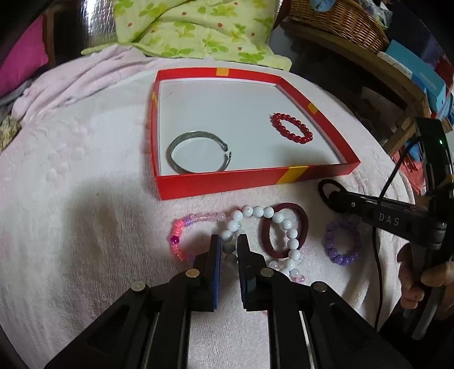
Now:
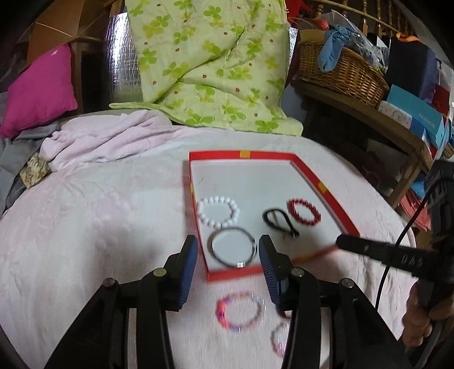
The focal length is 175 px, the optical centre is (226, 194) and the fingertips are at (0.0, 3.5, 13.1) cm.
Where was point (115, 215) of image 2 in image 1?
[71, 141]
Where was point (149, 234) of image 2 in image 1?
[104, 152]
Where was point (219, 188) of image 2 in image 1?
[189, 101]
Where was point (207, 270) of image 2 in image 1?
[155, 176]
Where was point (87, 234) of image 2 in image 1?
[41, 168]
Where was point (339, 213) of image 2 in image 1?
[334, 136]
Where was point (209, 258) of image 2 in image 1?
[166, 167]
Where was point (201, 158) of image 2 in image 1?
[171, 76]
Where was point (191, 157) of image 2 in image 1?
[160, 75]
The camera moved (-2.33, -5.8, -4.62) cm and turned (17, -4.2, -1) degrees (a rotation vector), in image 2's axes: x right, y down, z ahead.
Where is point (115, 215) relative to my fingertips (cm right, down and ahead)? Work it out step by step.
Same point in image 1: (71, 141)
Lens distortion: too large to triangulate
Estimated depth ≈ 23.9 cm
Right of the camera ≈ -17.9 cm
Down from the camera ≈ 3.3 cm
Offset = (right, down, depth) - fingertips = (-17.9, 3.3, 23.9) - (0.0, 3.5, 13.1) = (-17.9, -0.2, 10.8) cm
Would the fingertips close on that exact spot? no
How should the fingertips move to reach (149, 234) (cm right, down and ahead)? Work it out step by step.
Same point in image 1: (104, 152)
Lens distortion: too large to triangulate
Estimated depth ≈ 22.9 cm
Right of the camera ≈ -11.1 cm
Down from the camera ≈ 5.7 cm
Offset = (right, down, depth) - fingertips = (-11.1, 5.7, 22.9) - (0.0, 3.5, 13.1) = (-11.1, 2.2, 9.8) cm
Would the fingertips close on that exact spot? no
